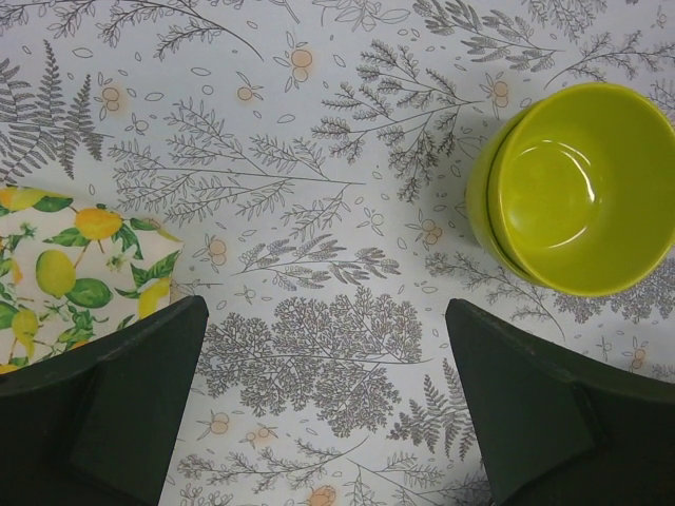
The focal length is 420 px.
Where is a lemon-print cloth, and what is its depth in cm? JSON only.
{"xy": [63, 253], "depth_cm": 21.6}
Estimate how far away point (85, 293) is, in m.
0.221
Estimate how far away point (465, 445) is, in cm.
31.1
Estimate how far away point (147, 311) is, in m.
0.223
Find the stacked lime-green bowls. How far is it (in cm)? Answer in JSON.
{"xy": [580, 190], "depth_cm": 26.3}
